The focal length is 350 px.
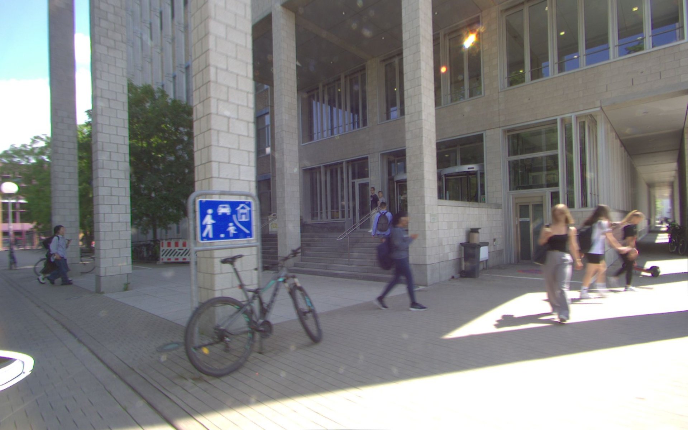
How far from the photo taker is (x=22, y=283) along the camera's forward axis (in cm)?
1070

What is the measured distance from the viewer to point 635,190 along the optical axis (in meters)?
21.3

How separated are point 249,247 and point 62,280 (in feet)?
28.6

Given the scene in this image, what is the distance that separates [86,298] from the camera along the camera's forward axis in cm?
759

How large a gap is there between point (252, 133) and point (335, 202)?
1429cm

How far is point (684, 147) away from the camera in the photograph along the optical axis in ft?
47.7

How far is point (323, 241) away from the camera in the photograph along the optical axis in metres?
13.6

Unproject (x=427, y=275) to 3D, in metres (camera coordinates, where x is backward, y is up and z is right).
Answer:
(-8.49, -1.26, 2.00)

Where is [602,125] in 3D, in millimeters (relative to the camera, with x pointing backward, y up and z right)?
(-11057, 2887, 8119)

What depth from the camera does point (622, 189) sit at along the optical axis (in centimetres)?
1473

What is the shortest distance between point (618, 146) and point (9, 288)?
71.5 feet

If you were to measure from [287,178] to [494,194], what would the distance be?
7422 mm

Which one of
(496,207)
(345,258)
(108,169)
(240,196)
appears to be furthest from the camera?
(496,207)

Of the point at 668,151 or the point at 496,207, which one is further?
the point at 668,151

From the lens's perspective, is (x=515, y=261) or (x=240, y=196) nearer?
(x=240, y=196)

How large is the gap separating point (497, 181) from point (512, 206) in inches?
41.6

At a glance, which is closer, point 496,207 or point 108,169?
point 108,169

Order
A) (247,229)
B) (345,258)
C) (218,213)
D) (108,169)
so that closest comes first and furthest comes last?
(218,213), (247,229), (108,169), (345,258)

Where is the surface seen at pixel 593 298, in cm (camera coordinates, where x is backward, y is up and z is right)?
(-631, -132, 447)

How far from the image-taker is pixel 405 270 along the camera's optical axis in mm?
5678

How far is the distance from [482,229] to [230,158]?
8.37 m

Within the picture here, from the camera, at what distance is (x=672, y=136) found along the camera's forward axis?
14611mm

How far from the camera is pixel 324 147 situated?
18.5 meters
